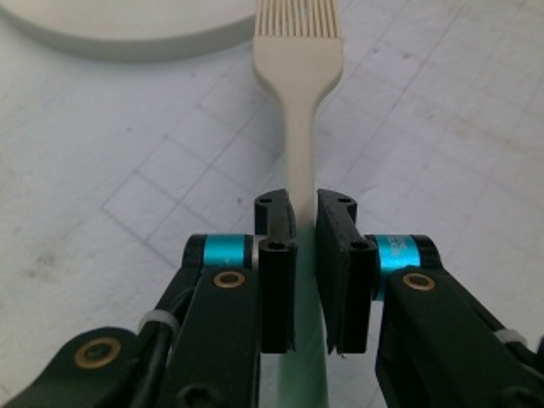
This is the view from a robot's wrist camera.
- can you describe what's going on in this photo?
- a black two-fingered gripper with shiny blue bands is positioned around the handle of a brush that's cream at the top and pale green lower down. the brush lies on a whitish surface with faint grid lines and a few smudges. part of a round, pale object shows at the top left.
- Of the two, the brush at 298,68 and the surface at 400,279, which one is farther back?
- the brush at 298,68
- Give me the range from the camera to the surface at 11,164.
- 0.150 m
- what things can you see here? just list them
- a brush, black gripper fingers, a round pale object, a whitish surface
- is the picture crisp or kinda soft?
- a bit soft and grainy
